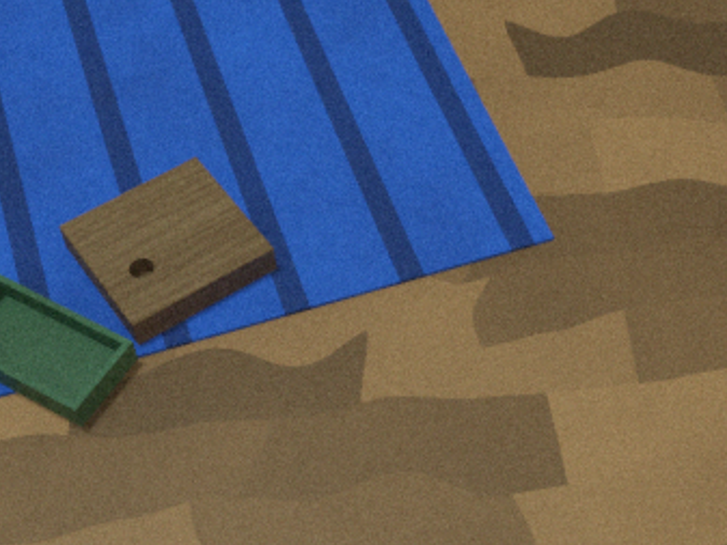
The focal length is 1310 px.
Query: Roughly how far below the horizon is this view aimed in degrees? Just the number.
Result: 53
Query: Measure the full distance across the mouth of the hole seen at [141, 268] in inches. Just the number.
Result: 0.4
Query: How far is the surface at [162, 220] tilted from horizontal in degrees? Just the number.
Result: 0
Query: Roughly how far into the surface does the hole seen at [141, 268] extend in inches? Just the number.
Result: 0.4
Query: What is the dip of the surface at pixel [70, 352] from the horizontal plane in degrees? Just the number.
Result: 0
